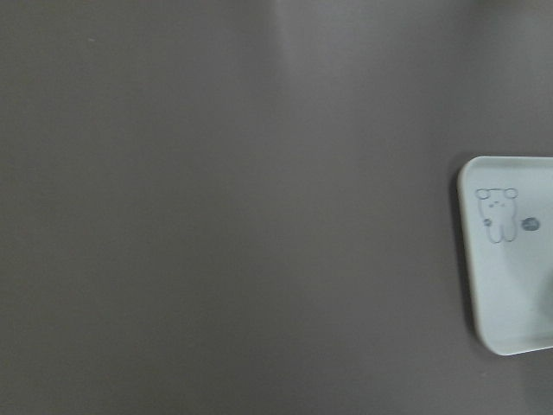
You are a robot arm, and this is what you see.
> Say the depth of the spot at [465, 22].
48.0 centimetres
> What's the depth to the spot at [193, 37]?
38.2 centimetres
> What distance separates the spot at [249, 303] from the camera?
37.1 centimetres
> How far off is the spot at [76, 339] from whoever took this picture?
32.7 centimetres
> Which one is farther, camera-wise: the spot at [150, 275] or the spot at [460, 286]?
The spot at [460, 286]
> Distance of the spot at [465, 22] relative to the spot at [76, 339]?
53.3 centimetres
